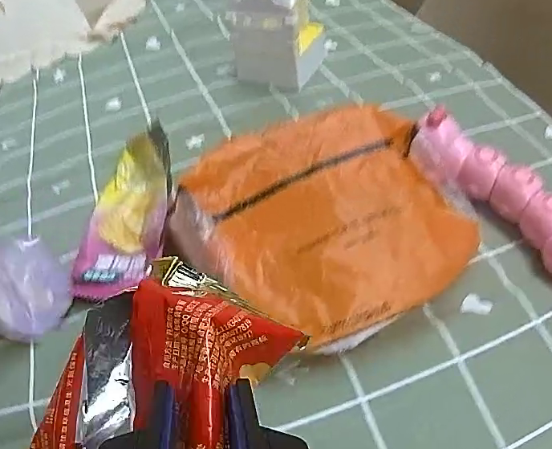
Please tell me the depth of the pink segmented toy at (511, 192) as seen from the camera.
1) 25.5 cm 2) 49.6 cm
1) 25.5 cm
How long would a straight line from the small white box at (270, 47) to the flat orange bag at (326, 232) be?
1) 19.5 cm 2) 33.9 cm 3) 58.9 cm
1) 19.5 cm
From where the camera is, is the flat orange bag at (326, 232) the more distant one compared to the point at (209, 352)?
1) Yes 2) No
1) Yes
